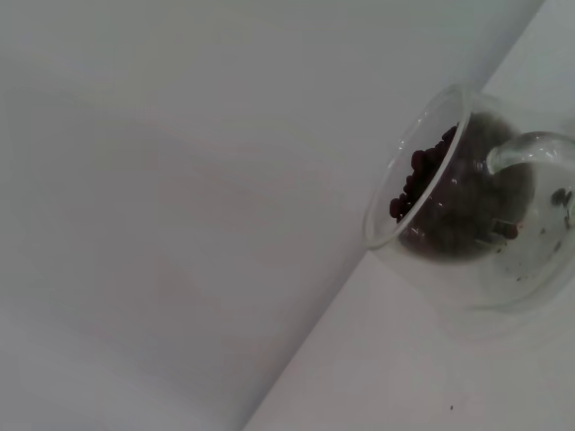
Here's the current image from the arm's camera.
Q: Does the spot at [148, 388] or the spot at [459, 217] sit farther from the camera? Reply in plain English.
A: Looks like the spot at [148, 388].
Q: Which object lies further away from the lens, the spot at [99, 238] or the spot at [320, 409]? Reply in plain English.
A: The spot at [99, 238].
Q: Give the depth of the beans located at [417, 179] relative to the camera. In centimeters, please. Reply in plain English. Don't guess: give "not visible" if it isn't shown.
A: 31.5 cm from the camera.
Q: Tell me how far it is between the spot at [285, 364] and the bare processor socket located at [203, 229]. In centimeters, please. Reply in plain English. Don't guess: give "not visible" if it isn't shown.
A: not visible
